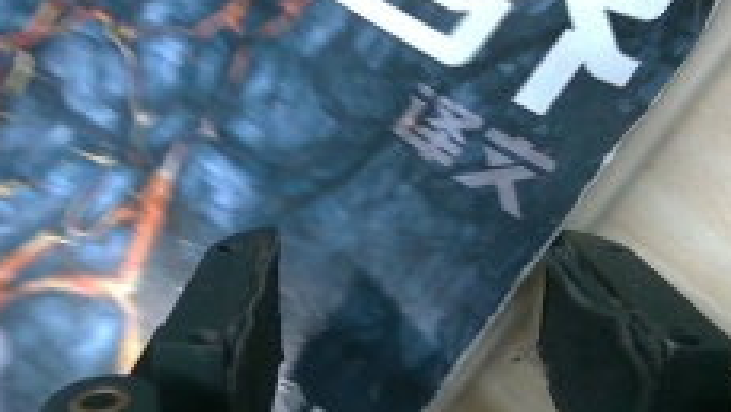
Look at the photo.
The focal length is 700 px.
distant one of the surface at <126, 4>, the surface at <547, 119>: surface at <126, 4>
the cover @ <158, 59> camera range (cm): 15
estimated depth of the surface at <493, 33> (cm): 13
